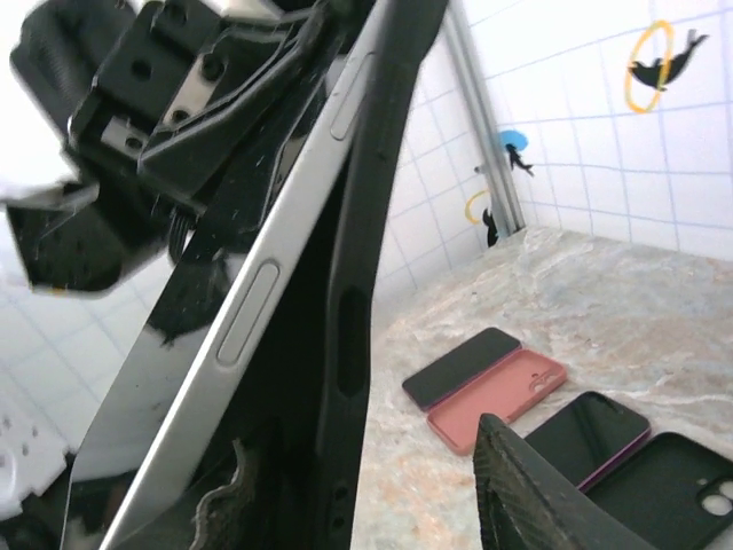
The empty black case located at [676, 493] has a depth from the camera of 0.325 m.
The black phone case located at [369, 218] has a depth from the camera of 0.074 m.
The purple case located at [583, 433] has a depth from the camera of 0.394 m.
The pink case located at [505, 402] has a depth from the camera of 0.469 m.
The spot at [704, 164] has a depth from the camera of 0.524 m.
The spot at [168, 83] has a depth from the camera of 0.160 m.
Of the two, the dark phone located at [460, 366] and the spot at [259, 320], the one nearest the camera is the spot at [259, 320].
